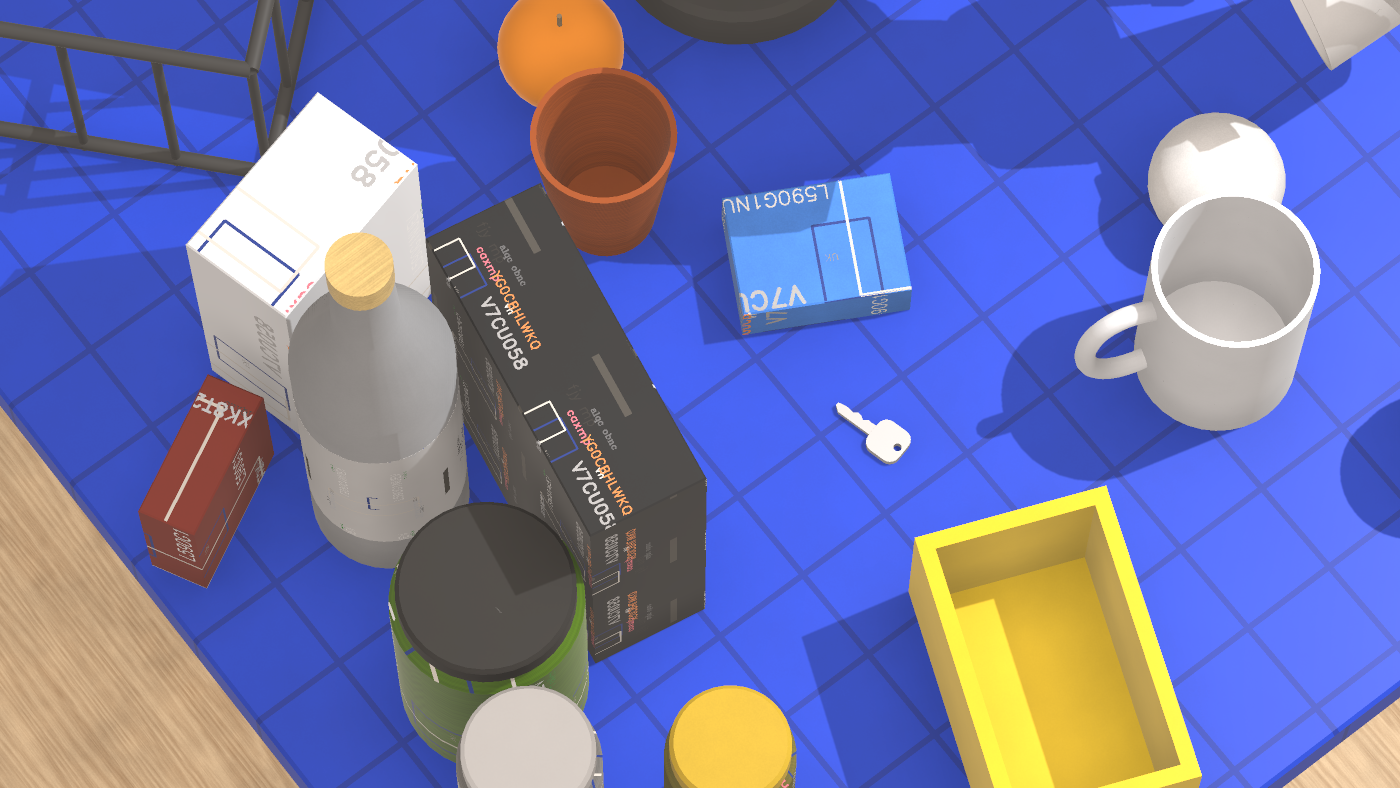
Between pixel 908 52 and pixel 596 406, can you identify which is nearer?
pixel 596 406

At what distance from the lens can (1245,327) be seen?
286.4 cm

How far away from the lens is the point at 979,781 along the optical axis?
9.020 ft

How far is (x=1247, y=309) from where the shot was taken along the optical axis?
9.407 ft

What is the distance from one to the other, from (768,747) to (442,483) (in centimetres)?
21.2

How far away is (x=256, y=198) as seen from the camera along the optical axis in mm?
2711

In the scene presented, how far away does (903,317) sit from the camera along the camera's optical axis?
2.869 m

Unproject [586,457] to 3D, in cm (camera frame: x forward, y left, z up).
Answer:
(264.4, 5.1, -2.9)

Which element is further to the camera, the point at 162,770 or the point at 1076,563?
the point at 162,770

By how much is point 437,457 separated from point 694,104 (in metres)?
0.287

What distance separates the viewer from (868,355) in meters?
2.863

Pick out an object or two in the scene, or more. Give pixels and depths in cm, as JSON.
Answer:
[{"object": "cup", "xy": [604, 156], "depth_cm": 288.4}, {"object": "box", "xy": [816, 253], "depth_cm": 285.1}]

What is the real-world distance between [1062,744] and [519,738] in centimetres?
29.4

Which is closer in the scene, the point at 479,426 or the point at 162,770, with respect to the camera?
the point at 479,426

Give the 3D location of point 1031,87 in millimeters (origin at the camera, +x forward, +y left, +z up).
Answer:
(2912, -164, 152)

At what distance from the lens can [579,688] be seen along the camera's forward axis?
2751 mm

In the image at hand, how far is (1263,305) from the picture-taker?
9.409 ft

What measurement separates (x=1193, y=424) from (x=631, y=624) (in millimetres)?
295
